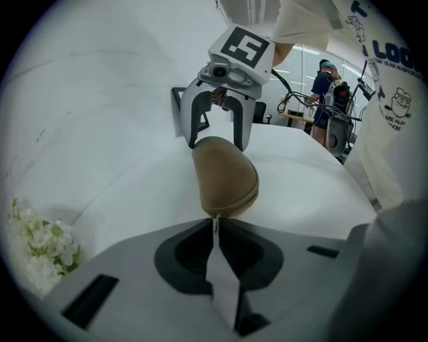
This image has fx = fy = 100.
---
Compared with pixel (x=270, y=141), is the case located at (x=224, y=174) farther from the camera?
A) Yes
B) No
B)

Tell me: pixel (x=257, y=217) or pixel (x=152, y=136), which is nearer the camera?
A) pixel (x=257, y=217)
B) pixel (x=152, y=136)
A)

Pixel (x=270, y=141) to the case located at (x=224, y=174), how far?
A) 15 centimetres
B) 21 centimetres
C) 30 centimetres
C)

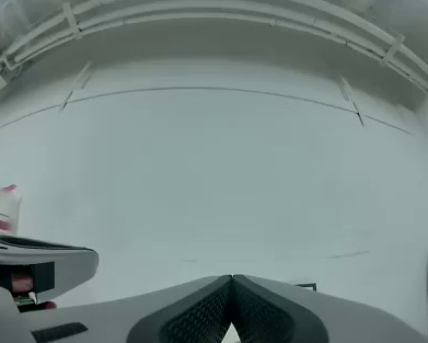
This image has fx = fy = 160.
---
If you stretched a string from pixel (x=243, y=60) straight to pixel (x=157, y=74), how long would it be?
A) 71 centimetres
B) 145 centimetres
A)

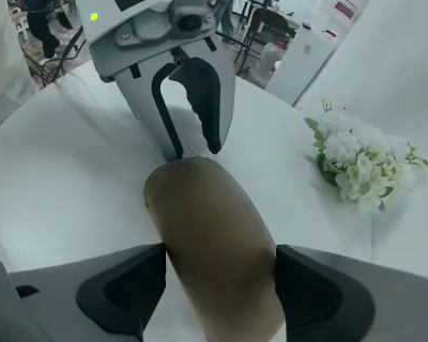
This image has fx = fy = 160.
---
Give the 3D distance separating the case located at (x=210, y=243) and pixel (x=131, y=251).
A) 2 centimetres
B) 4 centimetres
B)

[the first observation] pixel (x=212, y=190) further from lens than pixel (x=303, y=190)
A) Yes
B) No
B)

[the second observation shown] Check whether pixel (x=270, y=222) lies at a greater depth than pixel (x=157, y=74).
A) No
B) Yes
A)

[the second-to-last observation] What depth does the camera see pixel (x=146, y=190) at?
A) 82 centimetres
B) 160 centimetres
A)

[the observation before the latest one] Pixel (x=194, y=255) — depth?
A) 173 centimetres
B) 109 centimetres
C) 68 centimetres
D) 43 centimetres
C)

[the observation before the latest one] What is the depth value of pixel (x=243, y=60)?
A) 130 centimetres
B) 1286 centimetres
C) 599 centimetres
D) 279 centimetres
A)

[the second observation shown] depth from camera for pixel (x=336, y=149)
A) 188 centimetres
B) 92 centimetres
B)

